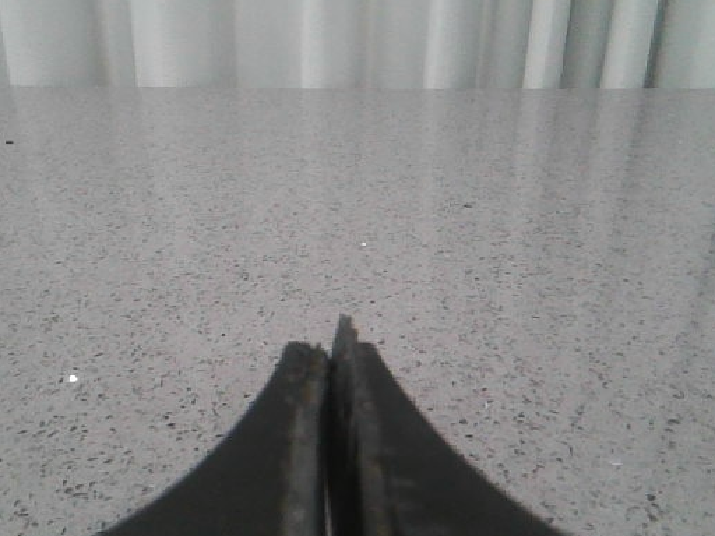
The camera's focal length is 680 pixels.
[request] Say how far point [16, 168] is from point [267, 189]. Report lengths in metres. Leave out the unit.
[reply] 0.181
[request] camera to point [32, 454] distance pls
Report lengths in metres. Leave out the unit.
[reply] 0.219
[request] how far point [573, 535] from point [32, 454]
Report lengths in metres. Leave out the unit.
[reply] 0.165
[request] camera to point [69, 429] longer than camera to point [573, 535]? (yes/no)
[reply] yes
[request] i need the depth for point [693, 476]
Report lengths in metres. Leave out the unit.
[reply] 0.219
[request] Does the camera see point [16, 168] at a greater distance than point [306, 493]? (yes/no)
[reply] yes
[request] What distance separates point [267, 189] from the camera, in metres? Leave out the unit.
[reply] 0.439
